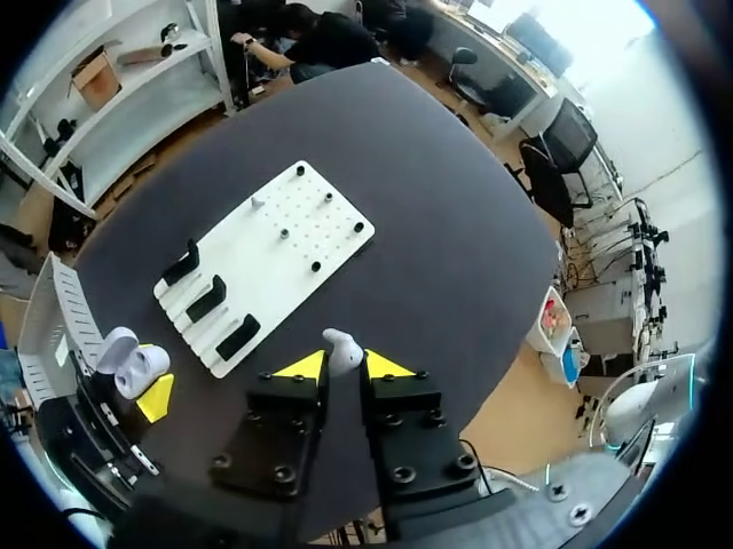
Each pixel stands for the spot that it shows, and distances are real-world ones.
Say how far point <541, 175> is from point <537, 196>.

It's about 131 millimeters.

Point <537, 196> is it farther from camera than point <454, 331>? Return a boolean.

True

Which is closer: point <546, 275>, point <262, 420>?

Point <262, 420> sits closer.

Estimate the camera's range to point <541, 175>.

It's 1027 millimeters away.

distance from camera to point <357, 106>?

Depth: 404 millimeters.

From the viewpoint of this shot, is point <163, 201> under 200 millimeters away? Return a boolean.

False

